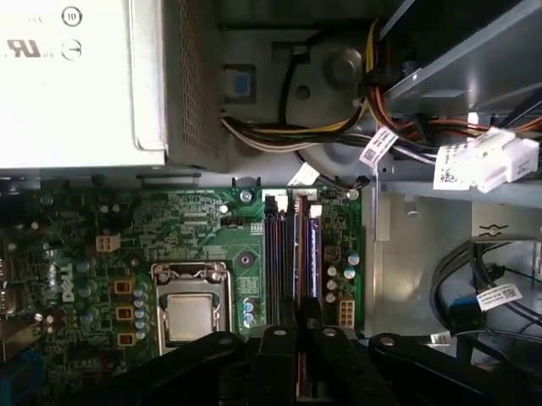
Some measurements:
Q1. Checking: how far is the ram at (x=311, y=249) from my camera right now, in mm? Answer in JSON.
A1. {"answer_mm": 207}

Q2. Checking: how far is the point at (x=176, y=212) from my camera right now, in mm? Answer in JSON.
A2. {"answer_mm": 225}

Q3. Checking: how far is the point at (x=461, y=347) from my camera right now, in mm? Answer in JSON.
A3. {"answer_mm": 219}

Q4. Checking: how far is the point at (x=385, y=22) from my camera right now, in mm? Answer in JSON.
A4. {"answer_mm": 192}

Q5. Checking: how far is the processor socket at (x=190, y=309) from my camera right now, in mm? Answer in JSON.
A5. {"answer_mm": 226}

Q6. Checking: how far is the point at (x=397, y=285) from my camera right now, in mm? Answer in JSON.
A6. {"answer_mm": 253}

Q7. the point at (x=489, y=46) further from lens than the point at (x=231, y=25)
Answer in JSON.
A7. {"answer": false}

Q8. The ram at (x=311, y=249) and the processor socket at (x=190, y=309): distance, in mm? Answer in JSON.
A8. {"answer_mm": 92}

